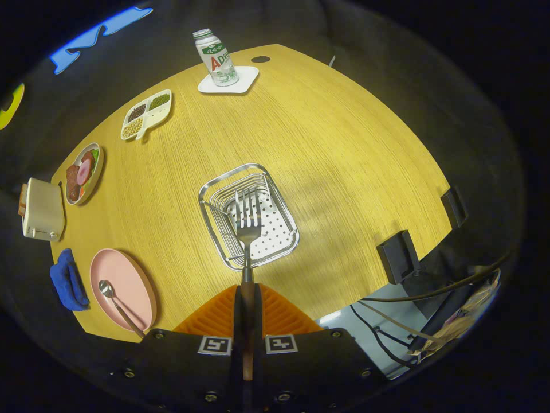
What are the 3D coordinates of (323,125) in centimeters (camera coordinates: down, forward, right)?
(-17.1, 31.3, 9.5)

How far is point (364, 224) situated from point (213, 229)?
224 millimetres

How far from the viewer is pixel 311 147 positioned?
29.9 centimetres

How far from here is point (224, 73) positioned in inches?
12.96

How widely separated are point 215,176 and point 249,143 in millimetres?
89

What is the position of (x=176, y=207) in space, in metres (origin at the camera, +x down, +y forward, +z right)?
(0.002, 0.287, -0.165)

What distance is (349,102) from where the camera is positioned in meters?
0.334

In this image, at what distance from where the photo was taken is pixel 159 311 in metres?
0.237

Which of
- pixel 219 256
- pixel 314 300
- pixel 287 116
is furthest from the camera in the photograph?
pixel 287 116

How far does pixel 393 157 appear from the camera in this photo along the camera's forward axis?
0.284 m

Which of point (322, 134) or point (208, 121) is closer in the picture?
point (322, 134)

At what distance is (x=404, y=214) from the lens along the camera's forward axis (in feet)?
0.825

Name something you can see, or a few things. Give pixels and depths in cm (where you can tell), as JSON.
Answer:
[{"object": "blue cloth", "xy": [66, 281]}, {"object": "bottle", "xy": [215, 57]}, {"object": "wire cutlery holder", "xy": [278, 189]}, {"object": "cream toaster", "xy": [43, 209]}, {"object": "pink plate", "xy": [129, 287], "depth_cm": 24.8}, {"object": "metal fork", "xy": [247, 226]}]

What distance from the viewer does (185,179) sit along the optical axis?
301mm

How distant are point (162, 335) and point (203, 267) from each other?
0.215 meters

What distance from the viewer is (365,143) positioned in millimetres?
297

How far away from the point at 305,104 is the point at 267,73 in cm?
19.0

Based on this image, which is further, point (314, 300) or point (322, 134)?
point (322, 134)
